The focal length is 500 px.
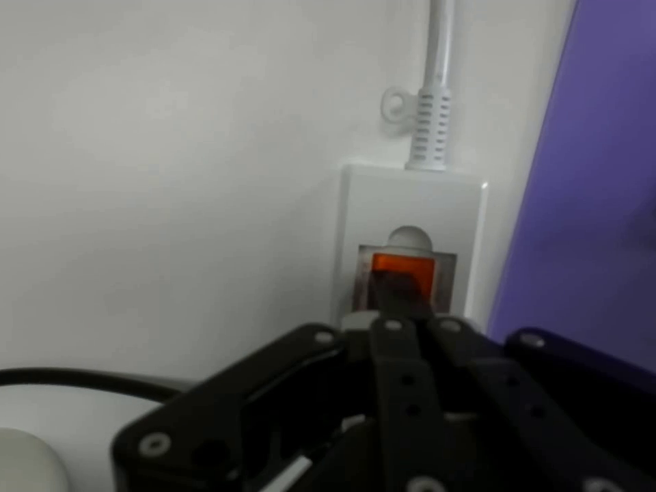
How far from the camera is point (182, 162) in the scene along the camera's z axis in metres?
0.208

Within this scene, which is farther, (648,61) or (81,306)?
(81,306)

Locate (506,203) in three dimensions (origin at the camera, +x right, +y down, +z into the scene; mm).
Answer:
(72, -17, 207)

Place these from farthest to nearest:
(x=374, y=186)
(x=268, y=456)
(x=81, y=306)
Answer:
(x=81, y=306), (x=374, y=186), (x=268, y=456)

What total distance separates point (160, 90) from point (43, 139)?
55 millimetres

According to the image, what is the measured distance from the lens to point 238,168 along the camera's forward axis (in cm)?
20.8

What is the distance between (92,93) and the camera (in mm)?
204

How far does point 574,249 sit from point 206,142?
0.157m

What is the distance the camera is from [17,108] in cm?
20.6

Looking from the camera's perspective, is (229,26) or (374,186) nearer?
(374,186)

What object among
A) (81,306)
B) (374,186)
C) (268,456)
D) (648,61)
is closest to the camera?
(268,456)

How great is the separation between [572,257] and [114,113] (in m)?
0.198

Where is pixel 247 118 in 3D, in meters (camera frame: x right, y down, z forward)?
(-0.033, -0.052, 0.204)

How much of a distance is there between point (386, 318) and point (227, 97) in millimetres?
121

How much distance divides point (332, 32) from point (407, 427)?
0.162m

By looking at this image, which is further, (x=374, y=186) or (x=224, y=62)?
(x=224, y=62)

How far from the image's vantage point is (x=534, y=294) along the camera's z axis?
21.2 centimetres

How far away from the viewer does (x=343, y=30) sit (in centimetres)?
19.8

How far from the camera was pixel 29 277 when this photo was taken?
21.7 centimetres

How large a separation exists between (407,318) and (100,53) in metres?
0.165

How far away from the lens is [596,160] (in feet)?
0.665

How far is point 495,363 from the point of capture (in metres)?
0.106

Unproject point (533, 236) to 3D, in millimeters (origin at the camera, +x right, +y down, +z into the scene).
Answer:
(83, -4, 208)
